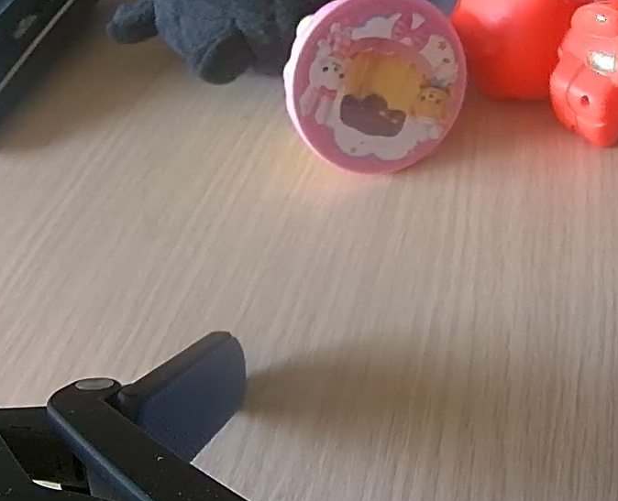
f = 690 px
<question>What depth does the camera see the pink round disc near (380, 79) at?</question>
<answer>~20cm.</answer>
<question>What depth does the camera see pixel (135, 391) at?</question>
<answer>~11cm.</answer>
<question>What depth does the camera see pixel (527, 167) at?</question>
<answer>~21cm.</answer>
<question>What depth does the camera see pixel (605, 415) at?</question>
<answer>~14cm.</answer>
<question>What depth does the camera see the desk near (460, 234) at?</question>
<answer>~19cm.</answer>
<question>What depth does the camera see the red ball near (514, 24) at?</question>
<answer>~20cm.</answer>
